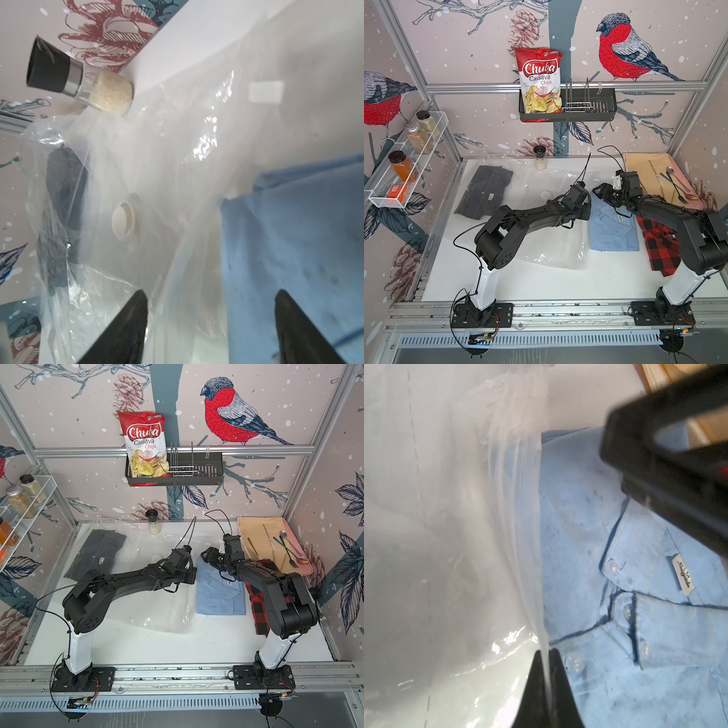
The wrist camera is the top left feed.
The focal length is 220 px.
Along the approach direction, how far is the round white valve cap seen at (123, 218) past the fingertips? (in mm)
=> Roughly 201 millimeters.
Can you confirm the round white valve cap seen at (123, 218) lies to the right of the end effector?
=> No.
